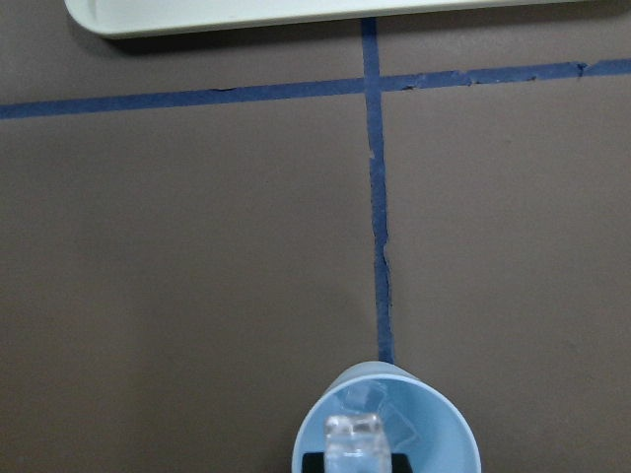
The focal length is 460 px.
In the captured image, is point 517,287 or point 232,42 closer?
point 517,287

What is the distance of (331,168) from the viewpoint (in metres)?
0.28

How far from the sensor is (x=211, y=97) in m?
0.29

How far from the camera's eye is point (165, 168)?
290 mm

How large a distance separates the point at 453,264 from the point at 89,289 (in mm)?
226

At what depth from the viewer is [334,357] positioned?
274 millimetres

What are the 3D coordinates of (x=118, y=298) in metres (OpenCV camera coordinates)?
(-0.124, 0.040, 0.286)

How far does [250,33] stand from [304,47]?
0.04 metres

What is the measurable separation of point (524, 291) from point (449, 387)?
0.237 feet

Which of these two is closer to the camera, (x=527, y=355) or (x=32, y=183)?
(x=527, y=355)

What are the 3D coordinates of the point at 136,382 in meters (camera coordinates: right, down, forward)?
(-0.111, 0.091, 0.281)

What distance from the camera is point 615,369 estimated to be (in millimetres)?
263

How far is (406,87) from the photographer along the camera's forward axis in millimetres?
284

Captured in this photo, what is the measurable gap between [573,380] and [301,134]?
0.22 meters

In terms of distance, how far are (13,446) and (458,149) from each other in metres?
0.33

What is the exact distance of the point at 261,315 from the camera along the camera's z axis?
279 mm

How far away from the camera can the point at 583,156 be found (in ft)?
0.90

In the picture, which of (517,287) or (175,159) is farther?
(175,159)

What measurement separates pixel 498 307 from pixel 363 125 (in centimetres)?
13.7

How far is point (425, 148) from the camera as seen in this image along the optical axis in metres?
0.28

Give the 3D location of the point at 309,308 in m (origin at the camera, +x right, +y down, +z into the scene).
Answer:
(-0.005, 0.045, 0.277)
